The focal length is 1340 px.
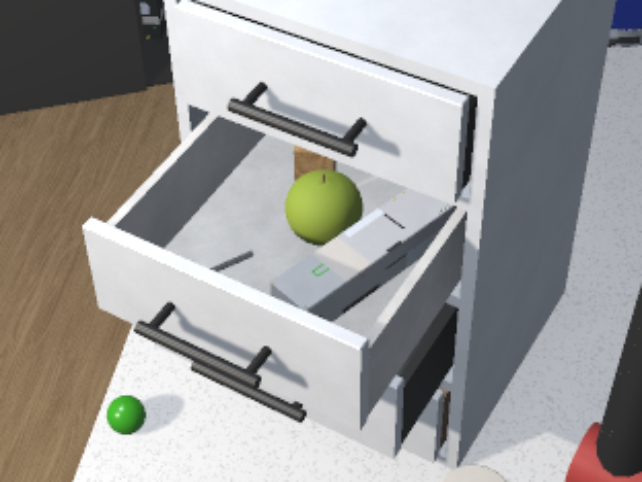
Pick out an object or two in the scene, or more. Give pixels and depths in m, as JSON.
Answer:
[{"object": "box", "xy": [363, 256], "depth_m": 1.068}]

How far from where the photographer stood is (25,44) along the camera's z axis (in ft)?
8.78

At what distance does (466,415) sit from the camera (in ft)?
3.96

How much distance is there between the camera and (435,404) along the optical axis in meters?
1.19

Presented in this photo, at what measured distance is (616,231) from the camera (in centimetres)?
146.6

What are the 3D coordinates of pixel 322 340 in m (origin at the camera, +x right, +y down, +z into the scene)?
(0.000, 0.070, 0.946)

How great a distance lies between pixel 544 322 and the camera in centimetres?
137.0

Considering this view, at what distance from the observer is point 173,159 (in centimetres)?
109.0

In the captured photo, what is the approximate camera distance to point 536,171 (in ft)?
3.64

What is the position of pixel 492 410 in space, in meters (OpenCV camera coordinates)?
(0.165, 0.163, 1.305)

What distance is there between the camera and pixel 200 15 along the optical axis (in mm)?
1008
